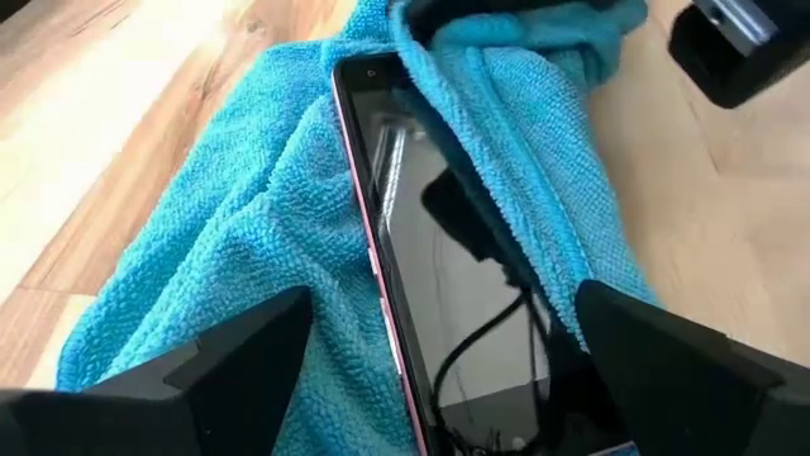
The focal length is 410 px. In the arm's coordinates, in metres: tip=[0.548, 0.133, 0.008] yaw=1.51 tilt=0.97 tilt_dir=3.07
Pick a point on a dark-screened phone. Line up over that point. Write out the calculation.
Dark-screened phone: pixel (468, 291)
Spot straight below the gripper: (446, 303)
Gap right in the image ≈ 0.006 m
Gap up in the image ≈ 0.000 m
Image right, in the arm's axes = (cos(yaw), sin(yaw)) = (cos(1.51), sin(1.51)) = (0.061, 0.998)
Image up, in the arm's axes = (-sin(yaw), cos(yaw)) = (-0.998, 0.061)
Move = gap right · image right + gap up · image up = 0.006 · (0.061, 0.998) + 0.000 · (-0.998, 0.061) = (0.000, 0.006) m
New position = tip + move = (0.548, 0.133) + (0.000, 0.006) = (0.548, 0.139) m
Distance to move = √(0.000² + 0.006²) = 0.006 m
Already lined up (within 0.02 m)? 0.006 < 0.02, so yes
